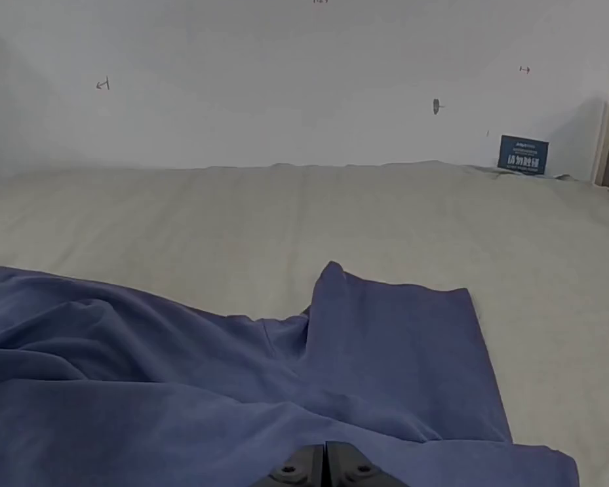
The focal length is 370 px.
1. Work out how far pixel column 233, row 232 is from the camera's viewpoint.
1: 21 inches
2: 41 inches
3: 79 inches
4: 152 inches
1
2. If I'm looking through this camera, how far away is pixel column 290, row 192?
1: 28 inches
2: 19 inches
1
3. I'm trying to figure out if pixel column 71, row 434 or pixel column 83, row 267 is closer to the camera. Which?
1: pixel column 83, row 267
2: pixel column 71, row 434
2
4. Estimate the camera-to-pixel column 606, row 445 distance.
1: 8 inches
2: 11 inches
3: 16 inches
1
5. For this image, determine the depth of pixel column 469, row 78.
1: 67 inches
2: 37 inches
2
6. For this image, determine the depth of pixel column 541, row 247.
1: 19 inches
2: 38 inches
1
